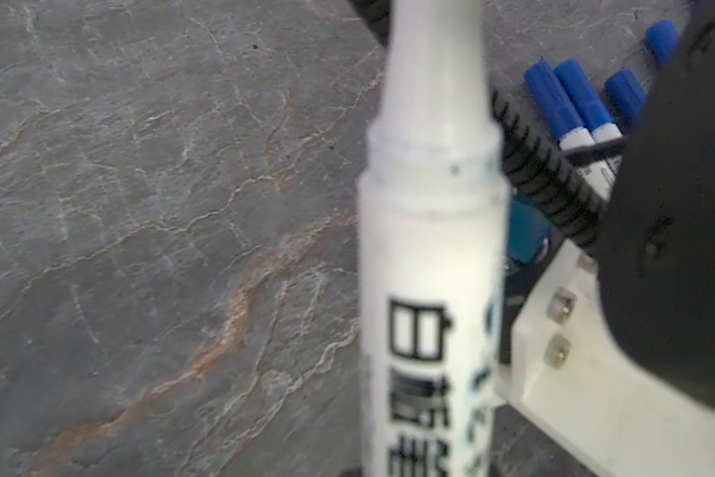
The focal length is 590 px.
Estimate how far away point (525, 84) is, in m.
0.28
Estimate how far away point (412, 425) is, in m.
0.06
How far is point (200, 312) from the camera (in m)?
0.21
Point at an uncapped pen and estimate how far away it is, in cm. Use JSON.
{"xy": [428, 215], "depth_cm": 5.2}
